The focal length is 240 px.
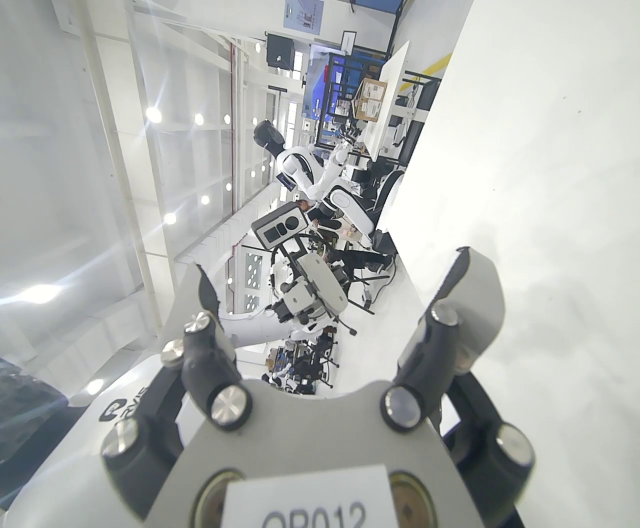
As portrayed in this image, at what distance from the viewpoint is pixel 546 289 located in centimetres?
18.6

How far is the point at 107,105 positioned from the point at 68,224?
5.855 ft

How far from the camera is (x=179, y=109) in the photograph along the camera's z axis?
419.1 cm

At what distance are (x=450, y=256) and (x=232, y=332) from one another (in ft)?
1.88

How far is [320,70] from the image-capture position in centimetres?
455.5

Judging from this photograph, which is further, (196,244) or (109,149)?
(196,244)

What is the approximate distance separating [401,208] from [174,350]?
1.813 feet

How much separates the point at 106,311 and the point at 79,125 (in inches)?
114.26

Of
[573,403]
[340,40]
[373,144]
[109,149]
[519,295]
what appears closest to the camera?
[573,403]

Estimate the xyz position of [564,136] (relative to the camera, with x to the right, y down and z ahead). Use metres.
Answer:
(0.210, -0.102, 0.197)

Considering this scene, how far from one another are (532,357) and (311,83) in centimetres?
580.8

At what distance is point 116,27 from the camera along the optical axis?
2.83 m

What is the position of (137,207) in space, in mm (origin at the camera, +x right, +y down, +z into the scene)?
(-3247, -787, 3840)

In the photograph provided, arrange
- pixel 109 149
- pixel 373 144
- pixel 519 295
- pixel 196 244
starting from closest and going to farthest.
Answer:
pixel 519 295, pixel 373 144, pixel 109 149, pixel 196 244

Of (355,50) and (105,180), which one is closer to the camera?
(105,180)

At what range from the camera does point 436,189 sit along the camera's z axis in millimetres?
405

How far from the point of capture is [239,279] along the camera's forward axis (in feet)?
19.64

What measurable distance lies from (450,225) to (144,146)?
4640mm

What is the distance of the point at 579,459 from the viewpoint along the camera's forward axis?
0.461ft

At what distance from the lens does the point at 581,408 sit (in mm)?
147

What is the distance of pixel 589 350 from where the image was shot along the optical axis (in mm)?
150

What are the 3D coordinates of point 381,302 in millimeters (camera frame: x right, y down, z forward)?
(669, 568, 2617)

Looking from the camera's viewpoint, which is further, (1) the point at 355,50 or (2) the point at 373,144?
(1) the point at 355,50
